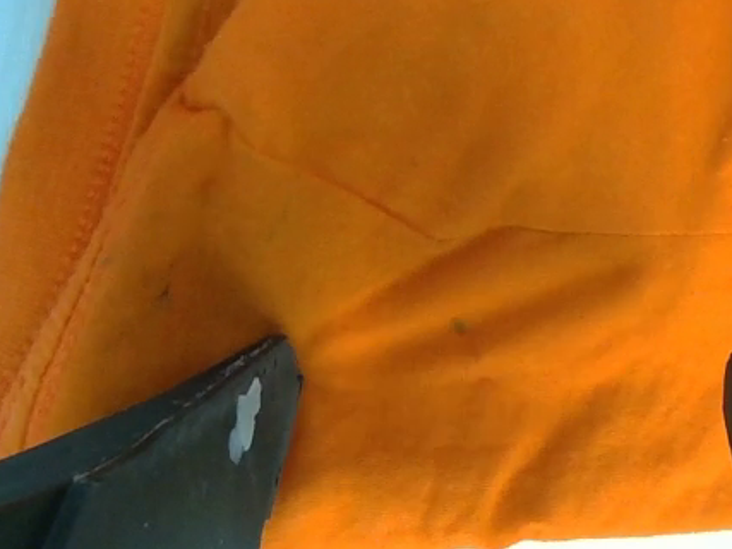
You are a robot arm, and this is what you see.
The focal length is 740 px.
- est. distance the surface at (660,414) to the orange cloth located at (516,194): 3 inches
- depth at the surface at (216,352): 6 inches
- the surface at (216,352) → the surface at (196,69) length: 2 inches
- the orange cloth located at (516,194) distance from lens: 6 inches
